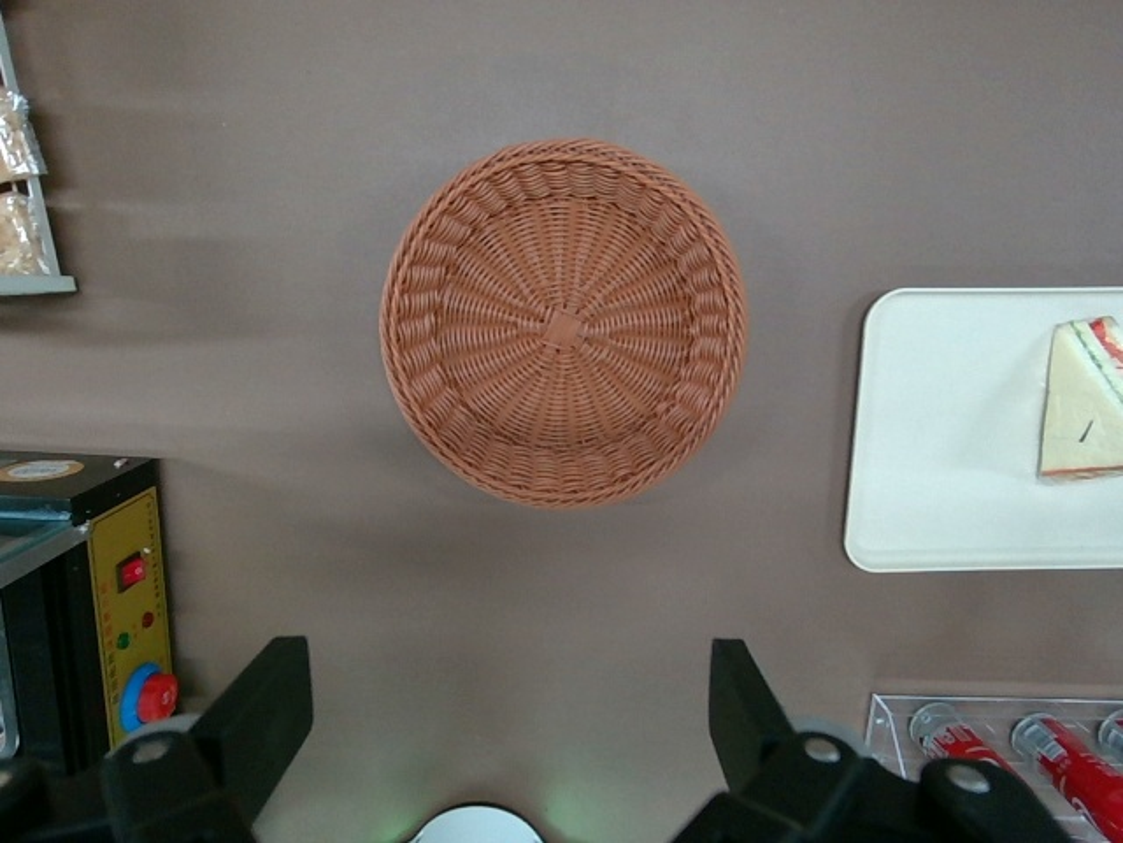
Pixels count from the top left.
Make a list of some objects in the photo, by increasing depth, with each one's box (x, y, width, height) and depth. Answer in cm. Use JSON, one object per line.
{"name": "black yellow toaster oven", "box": [0, 451, 177, 324], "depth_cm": 53.7}
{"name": "gray rack", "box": [0, 18, 77, 279], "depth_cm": 56.3}
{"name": "round wicker basket", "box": [381, 139, 366, 369], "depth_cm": 58.5}
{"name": "red soda can", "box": [1011, 715, 112, 128], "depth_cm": 59.0}
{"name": "white rectangular tray", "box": [844, 288, 279, 285], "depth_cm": 61.2}
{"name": "cake slice", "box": [1039, 316, 84, 163], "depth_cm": 61.8}
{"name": "red soda can", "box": [909, 702, 103, 71], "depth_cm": 67.9}

